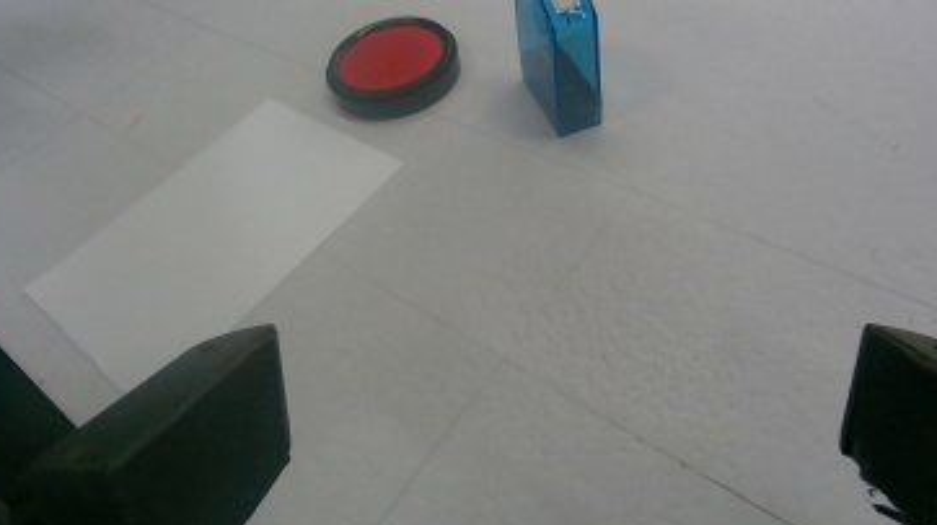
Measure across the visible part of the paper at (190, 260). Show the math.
Real span ≈ 14.8 cm
Edges: (80, 346), (350, 137)
Span in the image = √((350 − 80)² + (346 − 137)²) = 341 px
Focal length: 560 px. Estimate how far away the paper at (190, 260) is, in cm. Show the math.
Distance = focal length × real span / span in the image = 560 × 14.8 / 341 = 24.3 cm
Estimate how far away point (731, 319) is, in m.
0.196
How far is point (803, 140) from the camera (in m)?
0.235
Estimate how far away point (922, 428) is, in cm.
7.6
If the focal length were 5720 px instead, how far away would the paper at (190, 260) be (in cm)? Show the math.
Distance = focal length × real span / span in the image = 5720 × 14.8 / 341 = 248.3 cm
